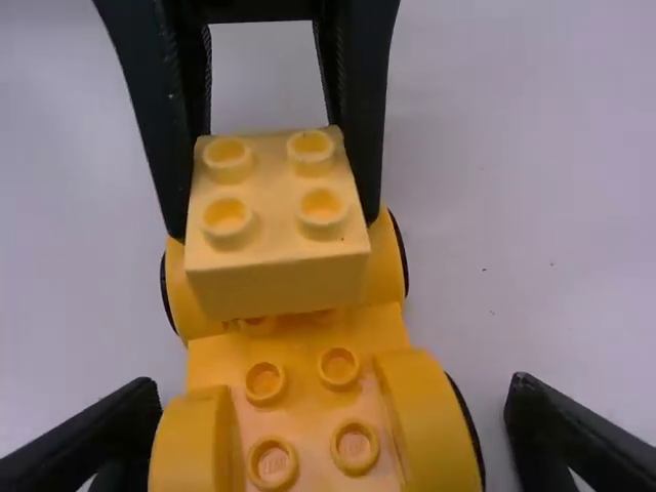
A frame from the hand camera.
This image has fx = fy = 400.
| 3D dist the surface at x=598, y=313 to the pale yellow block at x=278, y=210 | 3.9 inches. |
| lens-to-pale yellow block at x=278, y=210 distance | 3.0 inches. |
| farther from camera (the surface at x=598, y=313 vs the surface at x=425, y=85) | The surface at x=425, y=85. |
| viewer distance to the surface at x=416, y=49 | 8.2 inches. |
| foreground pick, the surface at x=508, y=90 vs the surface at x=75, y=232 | The surface at x=75, y=232. |
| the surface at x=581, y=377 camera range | 4.1 inches. |
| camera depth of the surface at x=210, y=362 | 3.5 inches. |
